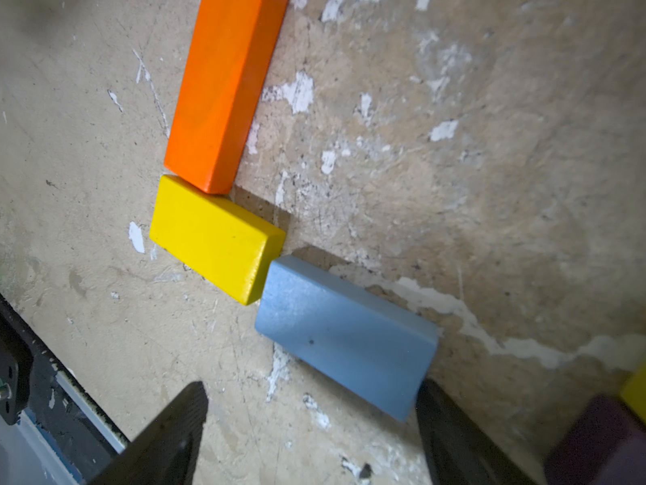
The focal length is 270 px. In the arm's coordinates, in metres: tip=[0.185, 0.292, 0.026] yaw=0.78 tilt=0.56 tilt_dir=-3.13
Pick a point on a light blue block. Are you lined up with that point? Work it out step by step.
Light blue block: at (346, 336)
Going straight down, the gripper lands at: (329, 369)
Offset right in the picture ≈ 0.013 m
Offset up in the picture ≈ 0.021 m
Picture right, in the arm's axes = (cos(yaw), sin(yaw)) = (cos(0.78), sin(0.78)) = (0.711, 0.703)
Picture up, in the arm's axes = (-sin(yaw), cos(yaw)) = (-0.703, 0.711)
Move = offset right × picture right + offset up × picture up = 0.013 × (0.711, 0.703) + 0.021 × (-0.703, 0.711) = (-0.006, 0.024) m
Target = tip + move = (0.185, 0.292) + (-0.006, 0.024) = (0.179, 0.316) m
Length of the move = √((-0.006)² + 0.024²) = 0.025 m
Lined up (within 0.02 m)? 0.025 ≥ 0.02, so no
